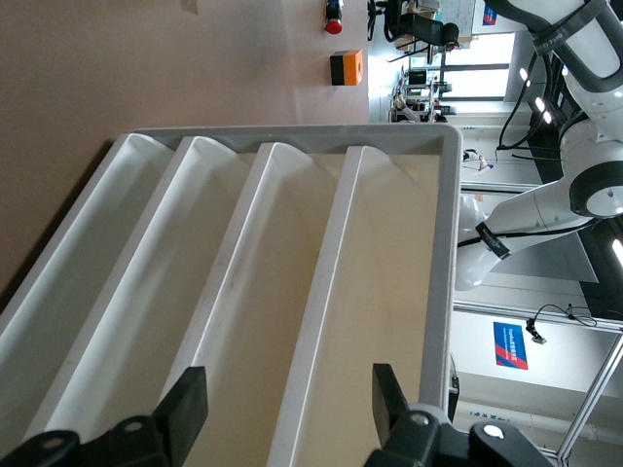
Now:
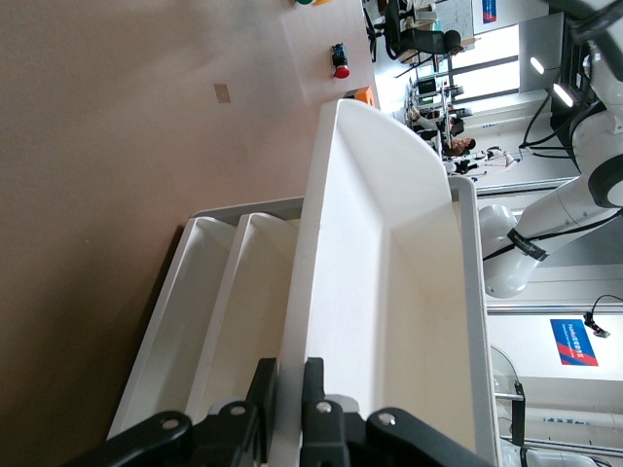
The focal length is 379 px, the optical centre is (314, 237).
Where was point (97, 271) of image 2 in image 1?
out of view
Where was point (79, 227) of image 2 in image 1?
out of view
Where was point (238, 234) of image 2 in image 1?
[175, 158]
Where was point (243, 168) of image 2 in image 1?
[203, 96]
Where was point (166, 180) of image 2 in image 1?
[97, 80]
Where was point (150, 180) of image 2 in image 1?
[73, 72]
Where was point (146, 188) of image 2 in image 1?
[65, 80]
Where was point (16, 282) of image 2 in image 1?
out of view
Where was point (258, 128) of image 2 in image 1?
[228, 57]
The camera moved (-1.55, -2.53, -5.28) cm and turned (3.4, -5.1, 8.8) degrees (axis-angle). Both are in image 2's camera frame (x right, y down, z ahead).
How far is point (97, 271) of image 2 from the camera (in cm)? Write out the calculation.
Same point in image 1: out of view, so can't triangulate
Depth by eye ≈ 29.9 cm
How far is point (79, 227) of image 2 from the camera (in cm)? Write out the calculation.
Same point in image 1: out of view, so can't triangulate
Depth by eye ≈ 28.7 cm
